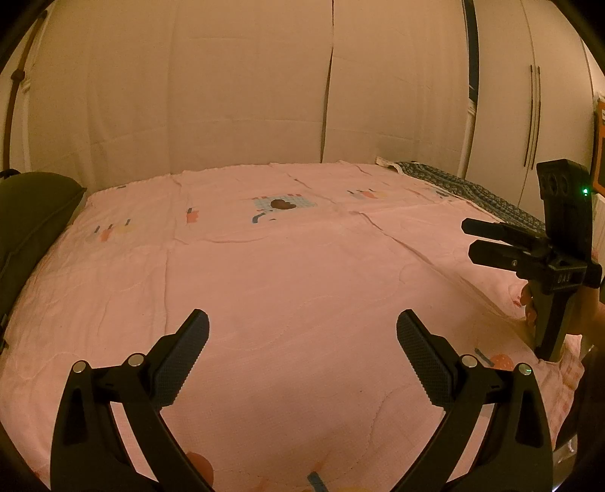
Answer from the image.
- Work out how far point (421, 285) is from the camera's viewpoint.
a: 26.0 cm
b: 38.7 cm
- a
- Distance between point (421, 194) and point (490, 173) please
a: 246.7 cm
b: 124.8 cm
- b
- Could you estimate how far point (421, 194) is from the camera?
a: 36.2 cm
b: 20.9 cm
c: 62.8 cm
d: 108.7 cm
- c
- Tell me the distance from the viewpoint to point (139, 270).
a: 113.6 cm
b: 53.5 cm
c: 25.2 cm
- c
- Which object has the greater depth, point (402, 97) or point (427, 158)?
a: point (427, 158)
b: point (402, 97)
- a
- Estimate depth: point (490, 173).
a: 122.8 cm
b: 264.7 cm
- a
